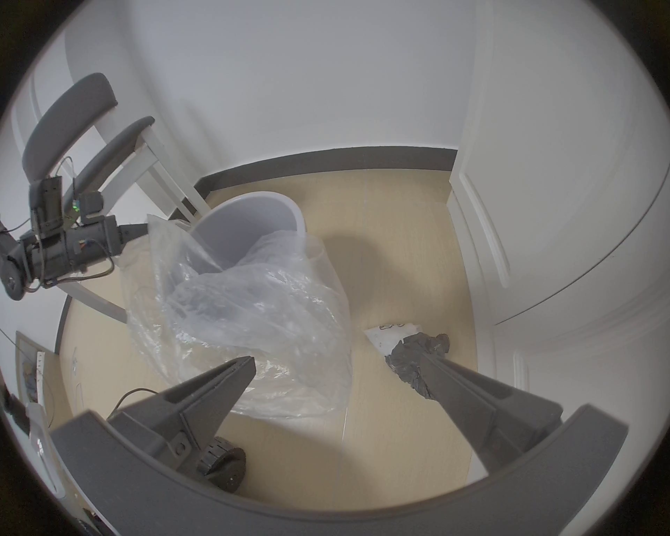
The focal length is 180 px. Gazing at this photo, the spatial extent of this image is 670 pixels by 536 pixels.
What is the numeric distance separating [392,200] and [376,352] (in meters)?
0.445

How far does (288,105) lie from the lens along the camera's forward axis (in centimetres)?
45.6

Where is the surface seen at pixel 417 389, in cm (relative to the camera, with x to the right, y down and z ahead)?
(10.6, 15.8, 19.5)

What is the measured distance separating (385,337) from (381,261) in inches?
7.79

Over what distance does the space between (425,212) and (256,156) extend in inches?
26.83

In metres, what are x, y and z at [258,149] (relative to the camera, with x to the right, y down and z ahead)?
(-0.310, -0.477, 0.606)

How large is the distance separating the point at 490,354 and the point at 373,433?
25.8 cm

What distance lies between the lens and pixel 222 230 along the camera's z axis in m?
0.283

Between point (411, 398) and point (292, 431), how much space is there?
0.787ft

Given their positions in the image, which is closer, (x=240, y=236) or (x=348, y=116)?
(x=240, y=236)

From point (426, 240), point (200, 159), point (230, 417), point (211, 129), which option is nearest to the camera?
point (230, 417)

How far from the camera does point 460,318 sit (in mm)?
333

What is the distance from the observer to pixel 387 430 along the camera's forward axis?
0.837 ft

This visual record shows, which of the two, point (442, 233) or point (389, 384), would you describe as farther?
point (442, 233)

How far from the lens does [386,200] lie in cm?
54.1

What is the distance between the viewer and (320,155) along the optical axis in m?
0.617

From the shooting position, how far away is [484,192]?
26.7cm

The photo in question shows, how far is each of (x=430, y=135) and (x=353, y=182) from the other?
0.323 metres

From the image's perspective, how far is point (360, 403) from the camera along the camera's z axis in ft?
0.951

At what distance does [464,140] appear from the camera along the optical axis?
0.302 metres

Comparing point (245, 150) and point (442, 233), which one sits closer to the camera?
point (442, 233)

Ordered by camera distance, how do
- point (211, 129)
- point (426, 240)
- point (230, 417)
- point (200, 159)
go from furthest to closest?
1. point (200, 159)
2. point (211, 129)
3. point (426, 240)
4. point (230, 417)

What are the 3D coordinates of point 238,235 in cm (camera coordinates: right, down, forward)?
(-18.1, -6.2, 30.6)
